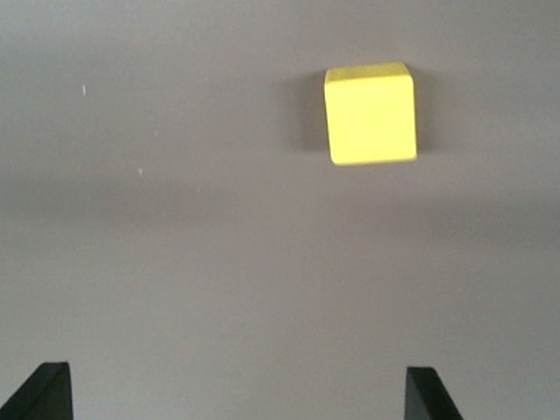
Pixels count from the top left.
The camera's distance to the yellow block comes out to 32.2 cm.
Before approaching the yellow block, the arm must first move 6.3 cm to the right and 8.3 cm up.
